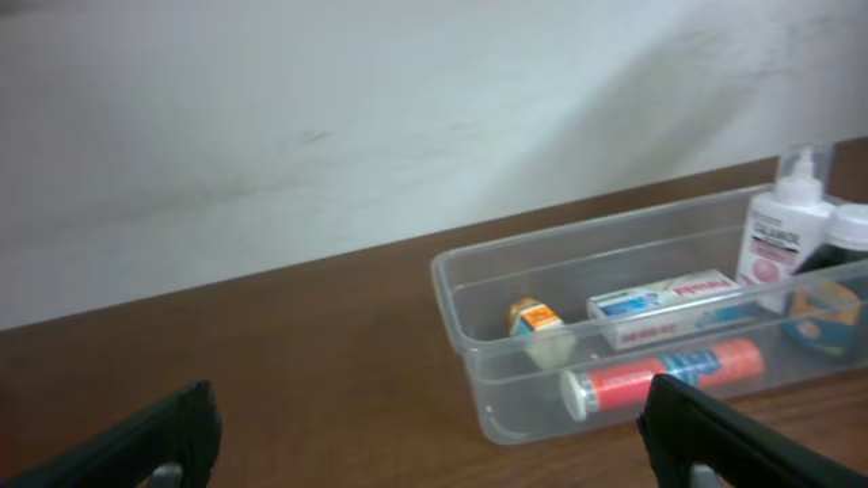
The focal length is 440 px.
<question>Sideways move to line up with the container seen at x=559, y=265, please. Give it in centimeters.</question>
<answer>right 10.7</answer>
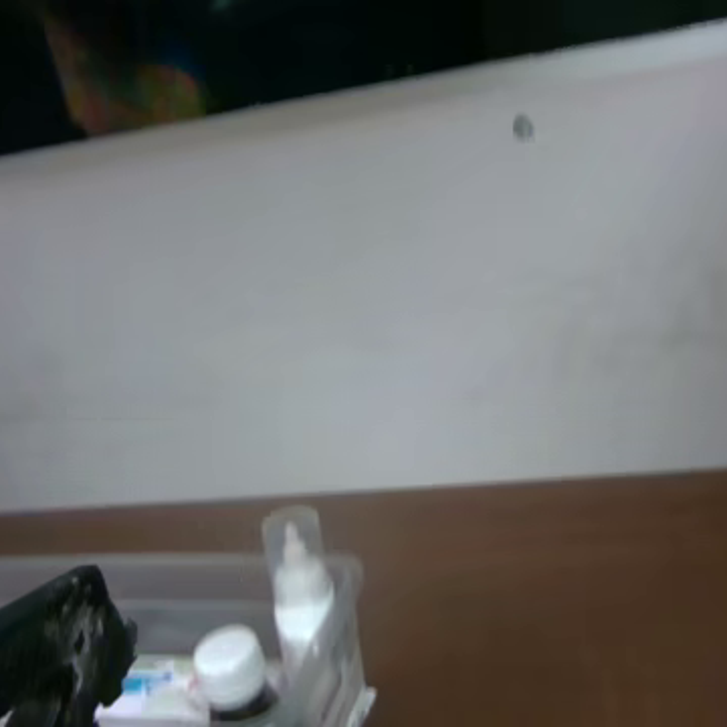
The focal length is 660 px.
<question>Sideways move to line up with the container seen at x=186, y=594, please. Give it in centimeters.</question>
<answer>left 15.7</answer>
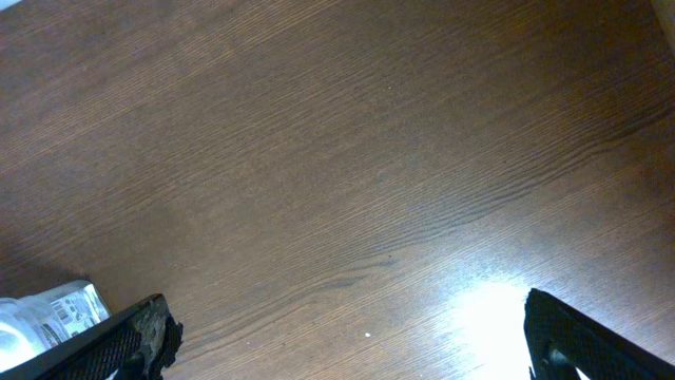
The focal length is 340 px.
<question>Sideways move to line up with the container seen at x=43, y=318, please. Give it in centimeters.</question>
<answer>left 25.3</answer>
